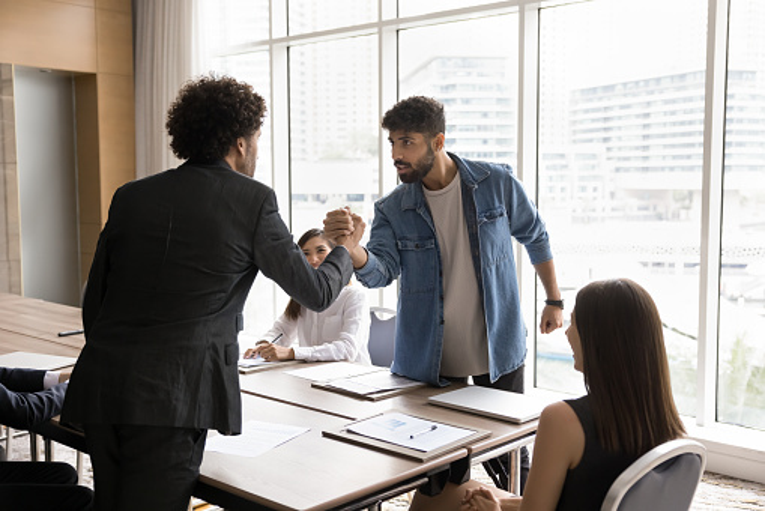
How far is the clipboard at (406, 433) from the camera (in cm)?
188.0
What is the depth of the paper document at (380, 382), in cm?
248.2
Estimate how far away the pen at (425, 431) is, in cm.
195.6
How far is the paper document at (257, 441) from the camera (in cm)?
193.1
